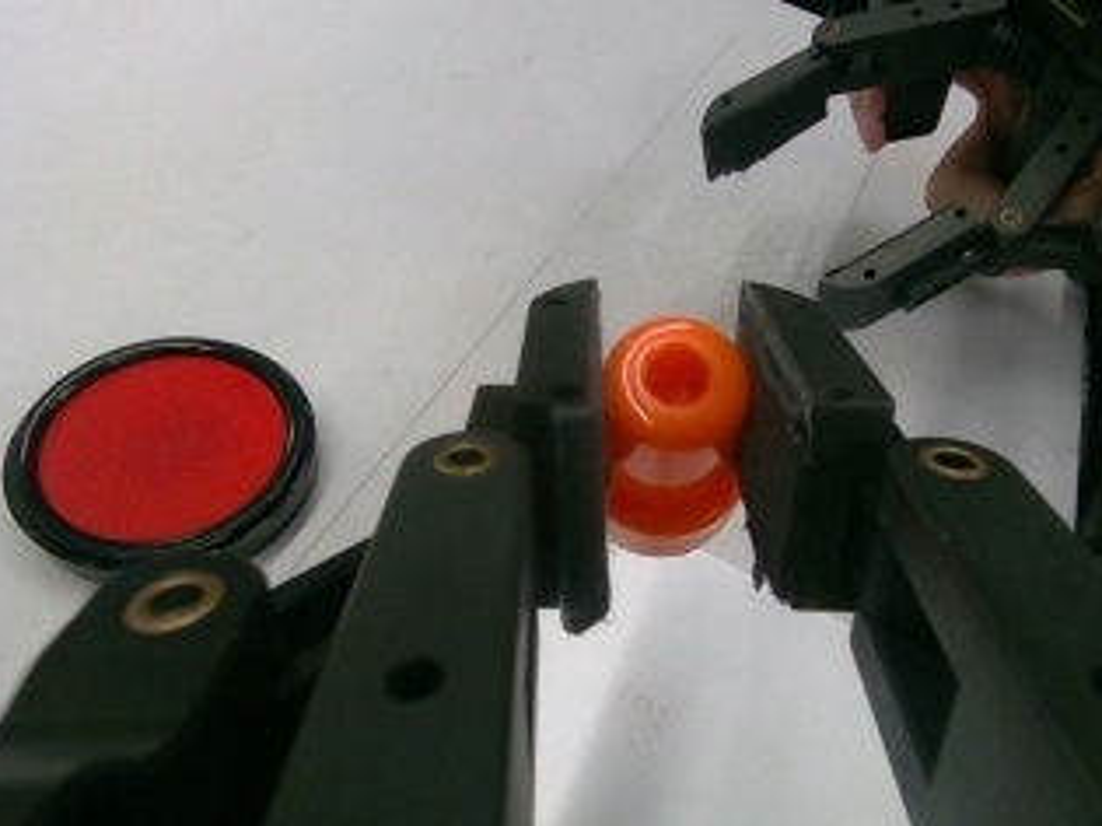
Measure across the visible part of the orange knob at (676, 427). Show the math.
Physical span ≈ 3.4 cm
Endpoints: (676, 320), (676, 551)
Span in the image = 551 − 320 = 231 px
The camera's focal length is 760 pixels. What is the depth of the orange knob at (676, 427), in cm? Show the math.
Depth = focal length × physical span / span in the image = 760 × 3.4 / 231 = 11.2 cm
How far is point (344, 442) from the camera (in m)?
0.212
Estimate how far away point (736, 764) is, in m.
0.182
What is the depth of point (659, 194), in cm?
30.8
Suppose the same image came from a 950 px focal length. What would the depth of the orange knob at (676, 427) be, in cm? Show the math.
Depth = focal length × physical span / span in the image = 950 × 3.4 / 231 = 14.0 cm
